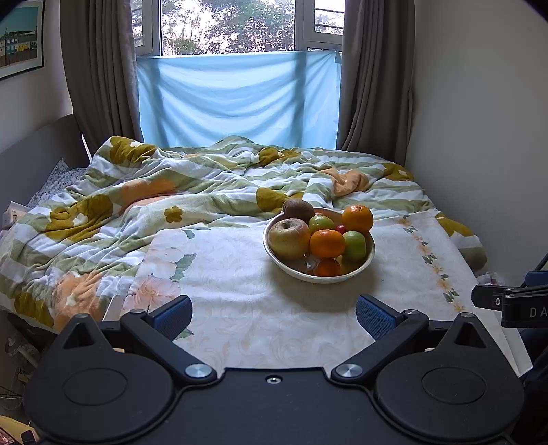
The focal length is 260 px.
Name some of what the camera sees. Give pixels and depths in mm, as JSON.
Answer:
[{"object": "pale floral tablecloth", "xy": [239, 308], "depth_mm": 360}, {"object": "yellowish apple", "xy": [288, 237], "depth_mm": 394}, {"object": "brown kiwi", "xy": [299, 210], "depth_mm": 458}]

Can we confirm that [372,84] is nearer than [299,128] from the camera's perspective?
Yes

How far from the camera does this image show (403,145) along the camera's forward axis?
133.6cm

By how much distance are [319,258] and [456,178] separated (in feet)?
3.17

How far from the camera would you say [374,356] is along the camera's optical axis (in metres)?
0.07

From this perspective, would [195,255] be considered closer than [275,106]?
Yes

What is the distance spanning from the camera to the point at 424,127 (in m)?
1.11

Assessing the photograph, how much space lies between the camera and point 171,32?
108.7 centimetres

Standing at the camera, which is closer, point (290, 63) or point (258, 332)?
point (258, 332)

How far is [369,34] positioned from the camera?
0.98 metres

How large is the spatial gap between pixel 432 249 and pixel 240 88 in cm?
139.6

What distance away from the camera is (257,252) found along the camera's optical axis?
0.45 m

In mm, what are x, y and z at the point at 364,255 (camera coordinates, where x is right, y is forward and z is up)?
(151, 408, -26)

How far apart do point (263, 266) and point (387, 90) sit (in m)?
1.38

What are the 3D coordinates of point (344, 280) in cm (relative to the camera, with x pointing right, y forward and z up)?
(11.4, 40.2, -6.7)

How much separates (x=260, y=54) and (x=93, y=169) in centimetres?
111.1

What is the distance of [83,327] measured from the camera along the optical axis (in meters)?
0.07

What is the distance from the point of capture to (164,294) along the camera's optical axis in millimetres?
373
